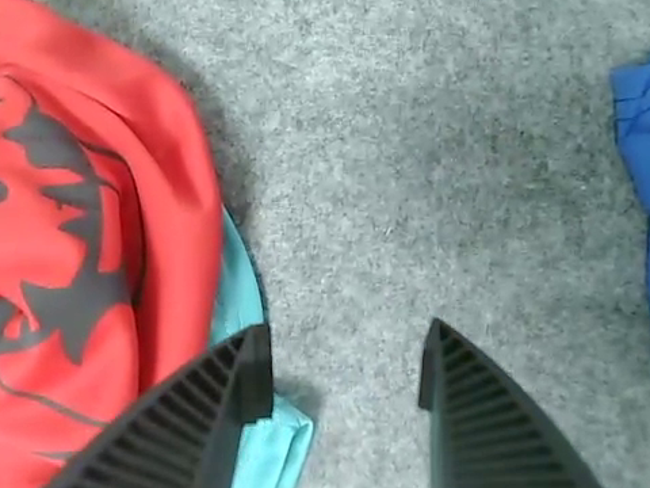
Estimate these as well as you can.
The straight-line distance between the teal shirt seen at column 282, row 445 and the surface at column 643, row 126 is 17 cm.
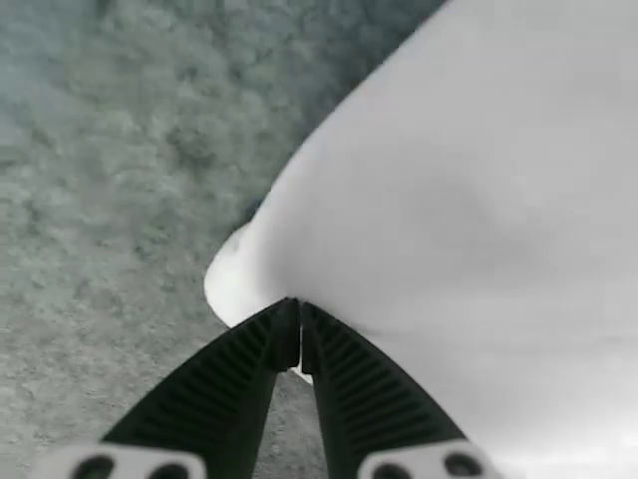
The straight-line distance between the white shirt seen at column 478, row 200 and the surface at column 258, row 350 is 6 cm.
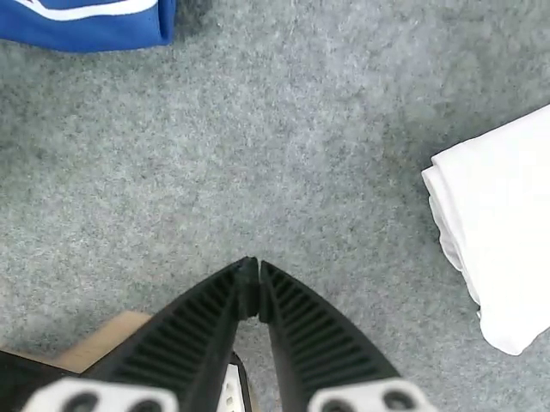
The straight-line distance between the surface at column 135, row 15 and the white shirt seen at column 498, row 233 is 22 cm.
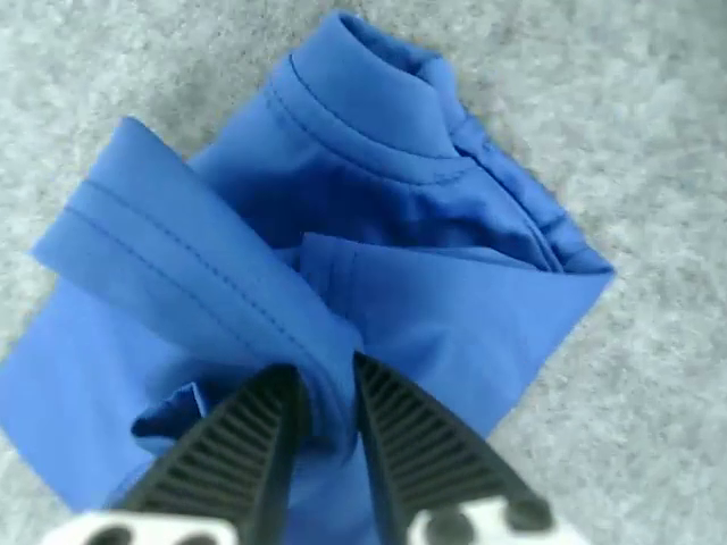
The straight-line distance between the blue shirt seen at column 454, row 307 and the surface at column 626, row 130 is 8 cm.
